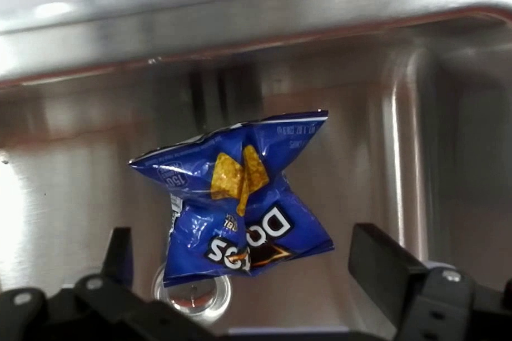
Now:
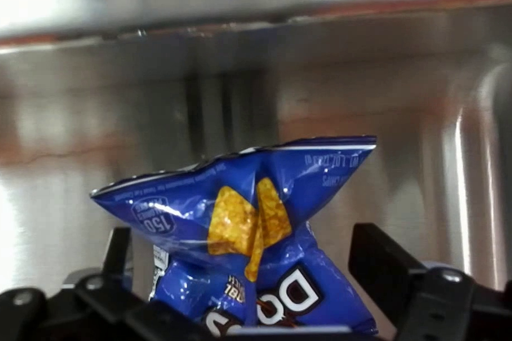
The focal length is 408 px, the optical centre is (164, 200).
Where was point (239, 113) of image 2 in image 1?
[230, 92]
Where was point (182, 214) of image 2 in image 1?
[192, 172]
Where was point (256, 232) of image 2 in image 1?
[243, 183]
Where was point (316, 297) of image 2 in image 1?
[288, 226]
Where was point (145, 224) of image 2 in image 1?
[167, 180]
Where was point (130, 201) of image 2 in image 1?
[156, 166]
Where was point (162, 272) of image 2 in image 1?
[178, 214]
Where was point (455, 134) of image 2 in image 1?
[391, 100]
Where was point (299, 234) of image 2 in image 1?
[276, 181]
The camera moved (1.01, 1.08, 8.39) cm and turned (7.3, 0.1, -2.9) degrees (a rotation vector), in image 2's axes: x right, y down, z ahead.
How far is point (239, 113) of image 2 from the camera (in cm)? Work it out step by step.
Same point in image 1: (230, 92)
Lens distortion: small
Corrected for the turn = (230, 92) rotated by (-7.3, -0.1, 2.9) degrees = (232, 149)
Shift in y = 149 - 113 = 36 px
Pixels from centre = 149 - 200 = -51 px
Depth = (focal length · move down - pixels from centre · move ahead) / shift = (408 · 1.08 - (-51) · 8.39) / 36 = (440.64 - (-427.89)) / 36 = 868.53 / 36 = 24.1 cm
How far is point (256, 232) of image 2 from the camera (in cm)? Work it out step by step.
Same point in image 1: (243, 183)
Lens distortion: small
Corrected for the turn = (243, 183) rotated by (-7.3, -0.1, 2.9) degrees = (242, 239)
Shift in x = 242 - 256 = -14 px
Pixels from centre = 242 - 164 = 78 px
Depth = (focal length · move right - pixels from centre · move ahead) / shift = (408 · 1.01 - 78 · 8.39) / (-14) = (412.08 - 654.42) / (-14) = -242.34 / (-14) = 17.3 cm
